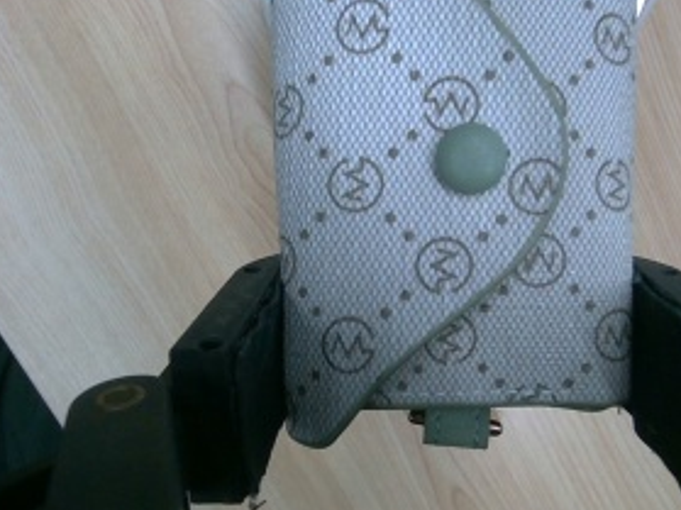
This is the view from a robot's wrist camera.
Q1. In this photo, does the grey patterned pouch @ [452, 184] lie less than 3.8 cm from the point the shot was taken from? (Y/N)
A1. N.

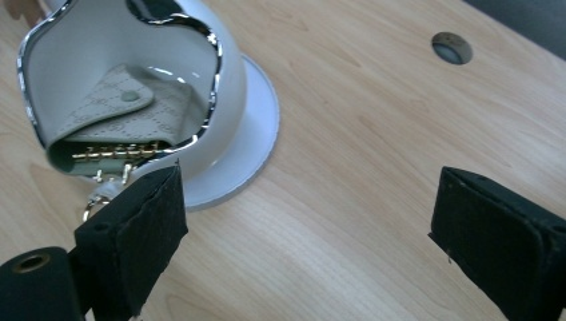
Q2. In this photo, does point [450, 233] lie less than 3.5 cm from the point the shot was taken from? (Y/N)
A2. N.

